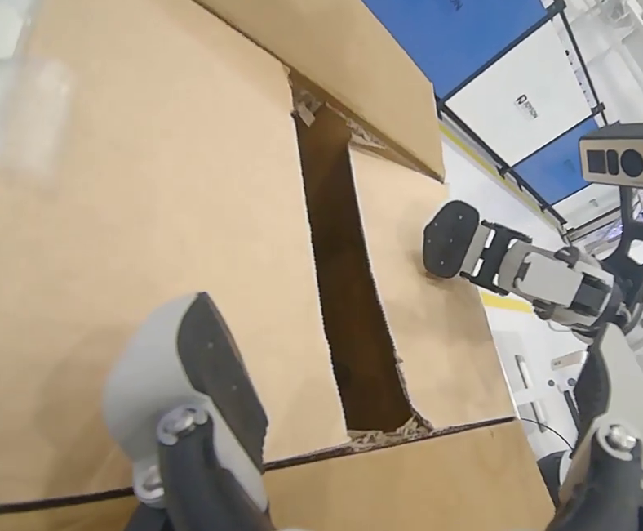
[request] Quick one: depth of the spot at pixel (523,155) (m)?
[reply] 3.818 m.
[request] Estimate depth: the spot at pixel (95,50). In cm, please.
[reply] 18.2 cm.
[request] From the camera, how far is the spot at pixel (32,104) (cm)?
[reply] 15.6 cm.
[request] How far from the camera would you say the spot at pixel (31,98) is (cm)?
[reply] 15.7 cm.
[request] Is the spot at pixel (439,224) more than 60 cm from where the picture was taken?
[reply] No.
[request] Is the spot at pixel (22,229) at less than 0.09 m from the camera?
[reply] No.
